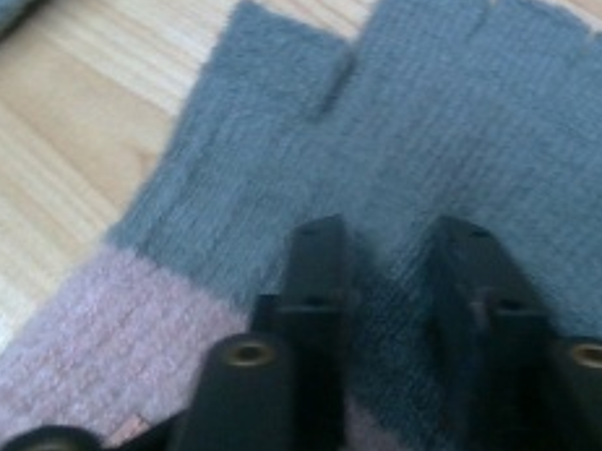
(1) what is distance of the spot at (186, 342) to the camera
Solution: 96 millimetres.
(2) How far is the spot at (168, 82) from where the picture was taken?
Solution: 141 millimetres.
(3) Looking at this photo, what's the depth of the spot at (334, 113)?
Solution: 116 millimetres.
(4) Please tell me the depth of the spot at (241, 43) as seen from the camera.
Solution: 125 millimetres.
